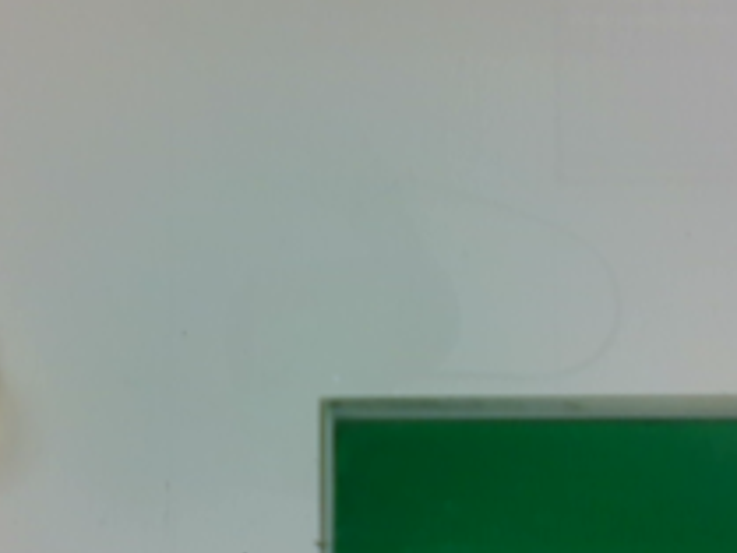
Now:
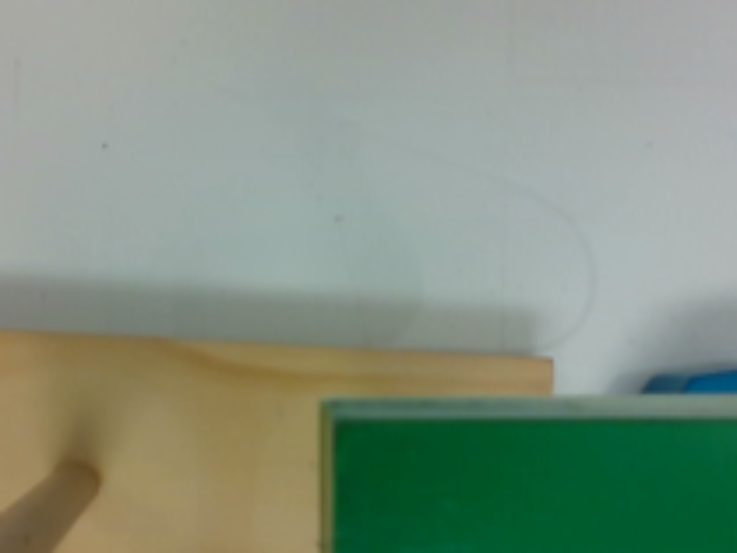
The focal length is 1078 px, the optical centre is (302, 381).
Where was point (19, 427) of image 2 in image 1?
out of view
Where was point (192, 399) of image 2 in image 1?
out of view
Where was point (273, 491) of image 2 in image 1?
out of view
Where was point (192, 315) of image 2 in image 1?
out of view
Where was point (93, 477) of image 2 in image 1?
out of view
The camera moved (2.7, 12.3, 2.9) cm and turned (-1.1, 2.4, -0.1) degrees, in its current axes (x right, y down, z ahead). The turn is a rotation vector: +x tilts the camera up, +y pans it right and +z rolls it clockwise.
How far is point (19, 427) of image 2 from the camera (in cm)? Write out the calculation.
Same point in image 1: out of view, so can't triangulate
Depth by eye ≈ 31.1 cm
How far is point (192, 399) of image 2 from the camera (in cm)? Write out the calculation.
Same point in image 1: out of view, so can't triangulate
Depth by eye ≈ 31.3 cm
